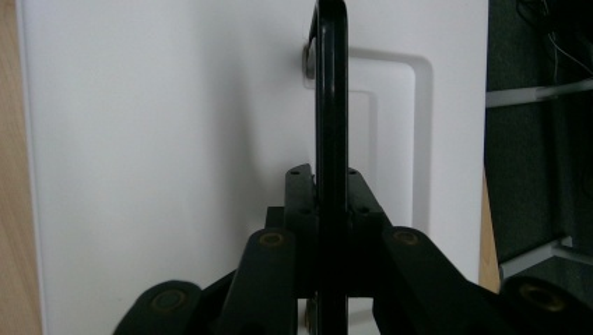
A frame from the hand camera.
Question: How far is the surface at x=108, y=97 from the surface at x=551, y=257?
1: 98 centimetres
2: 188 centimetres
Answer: 2

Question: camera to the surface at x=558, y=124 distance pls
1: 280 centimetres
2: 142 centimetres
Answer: 2

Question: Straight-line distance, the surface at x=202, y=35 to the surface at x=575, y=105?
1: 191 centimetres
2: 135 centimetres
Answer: 1

